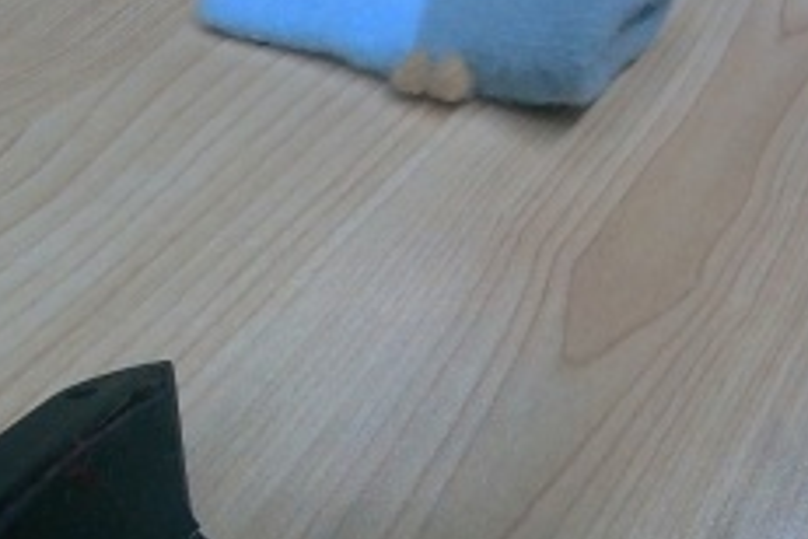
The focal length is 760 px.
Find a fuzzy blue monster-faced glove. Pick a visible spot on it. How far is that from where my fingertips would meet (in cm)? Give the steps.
Where the fingertips would meet: pixel (540, 422), depth: about 11.4 cm
Fuzzy blue monster-faced glove: pixel (505, 26), depth: about 16.9 cm
Forward = object depth - fingertip depth = 16.9 - 11.4 = 5.5 cm
Right of the fingertips: about -0.3 cm
Down from the fingertips: about -8.5 cm
Total distance = sqrt(forward^2 + right^2 + down^2) = sqrt(5.5^2 + (-0.3)^2 + (-8.5)^2) = 10.1 cm
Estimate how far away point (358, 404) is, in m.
0.129
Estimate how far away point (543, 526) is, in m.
0.118
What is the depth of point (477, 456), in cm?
12.5
